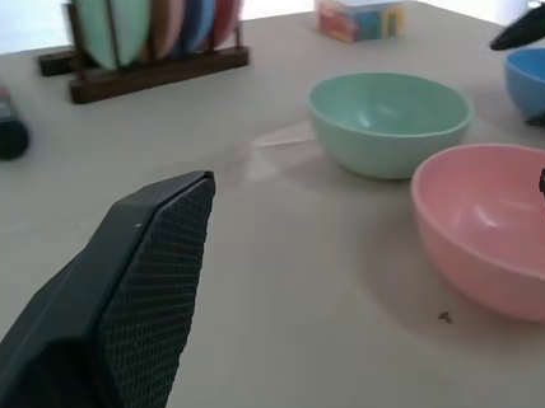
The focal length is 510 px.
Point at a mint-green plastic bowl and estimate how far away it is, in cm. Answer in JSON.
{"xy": [380, 122], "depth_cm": 46.2}
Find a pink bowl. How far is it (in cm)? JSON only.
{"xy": [481, 214], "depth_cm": 33.8}
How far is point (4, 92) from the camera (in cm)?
46.5
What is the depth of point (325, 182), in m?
0.391
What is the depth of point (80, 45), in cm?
52.2
